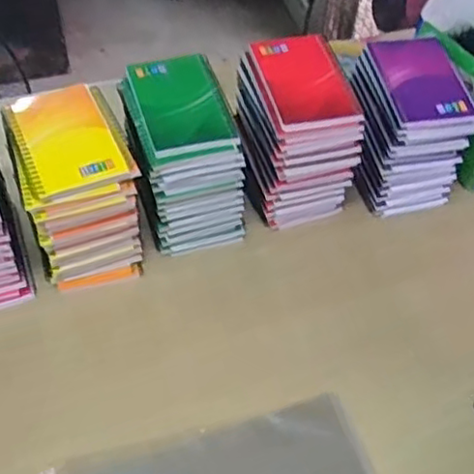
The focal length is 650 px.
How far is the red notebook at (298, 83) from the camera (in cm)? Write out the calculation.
Edges: (285, 37), (324, 126)
Real size ≈ 10.1 cm
Size in pixels = sqrt((324 - 285)^2 + (126 - 37)^2) = 97 px
Distance = focal length * real size / size in pixels = 650 * 10.1 / 97 = 67.7 cm
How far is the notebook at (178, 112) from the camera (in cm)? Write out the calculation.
Edges: (161, 59), (195, 155)
Real size ≈ 10.3 cm
Size in pixels = sqrt((195 - 161)^2 + (155 - 59)^2) = 102 px
Distance = focal length * real size / size in pixels = 650 * 10.3 / 102 = 65.6 cm
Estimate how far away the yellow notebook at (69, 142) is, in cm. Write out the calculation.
Edges: (19, 157), (121, 129)
Real size ≈ 10.2 cm
Size in pixels = sqrt((121 - 19)^2 + (157 - 129)^2) = 106 px
Distance = focal length * real size / size in pixels = 650 * 10.2 / 106 = 62.5 cm
